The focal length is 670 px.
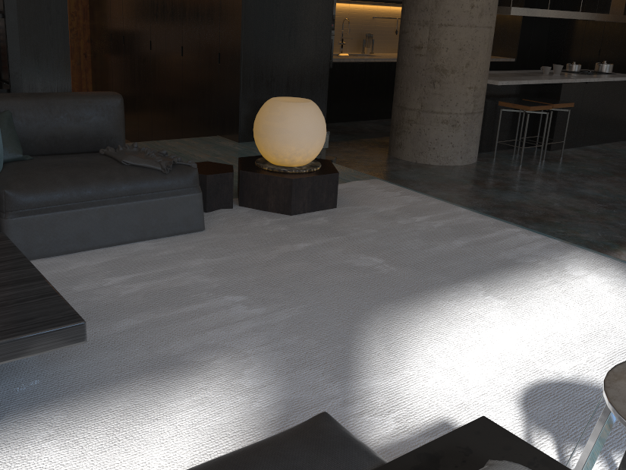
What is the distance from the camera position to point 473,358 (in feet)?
8.28

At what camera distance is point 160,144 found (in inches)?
228

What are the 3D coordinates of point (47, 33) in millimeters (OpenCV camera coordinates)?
(-1892, -1438, 4755)

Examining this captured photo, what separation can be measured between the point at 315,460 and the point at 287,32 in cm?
524

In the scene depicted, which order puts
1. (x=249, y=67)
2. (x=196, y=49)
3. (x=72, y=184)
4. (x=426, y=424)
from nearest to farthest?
(x=426, y=424), (x=72, y=184), (x=249, y=67), (x=196, y=49)

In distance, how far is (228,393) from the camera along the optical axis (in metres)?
2.20

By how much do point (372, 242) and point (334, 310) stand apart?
89cm

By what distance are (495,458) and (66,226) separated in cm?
247

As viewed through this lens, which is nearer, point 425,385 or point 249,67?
point 425,385

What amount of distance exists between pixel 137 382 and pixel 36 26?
11.2 feet

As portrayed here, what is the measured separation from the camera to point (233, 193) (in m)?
4.48

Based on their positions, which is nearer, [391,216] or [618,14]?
[391,216]

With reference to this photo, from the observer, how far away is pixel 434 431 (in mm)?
2078

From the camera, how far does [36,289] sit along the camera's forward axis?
2.13m

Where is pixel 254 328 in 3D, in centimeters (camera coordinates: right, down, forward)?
(-23, 37, 265)

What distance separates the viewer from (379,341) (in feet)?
8.55

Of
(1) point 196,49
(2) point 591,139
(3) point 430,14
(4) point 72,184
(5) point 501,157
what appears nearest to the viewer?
(4) point 72,184

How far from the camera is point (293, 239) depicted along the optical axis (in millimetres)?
3654

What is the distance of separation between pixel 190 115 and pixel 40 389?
4.89 m

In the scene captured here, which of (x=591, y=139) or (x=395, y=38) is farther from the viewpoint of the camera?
(x=395, y=38)

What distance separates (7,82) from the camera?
5071 mm

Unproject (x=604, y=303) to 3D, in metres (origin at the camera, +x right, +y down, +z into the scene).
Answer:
(1.33, 0.31, 3.09)

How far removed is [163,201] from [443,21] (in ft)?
15.9
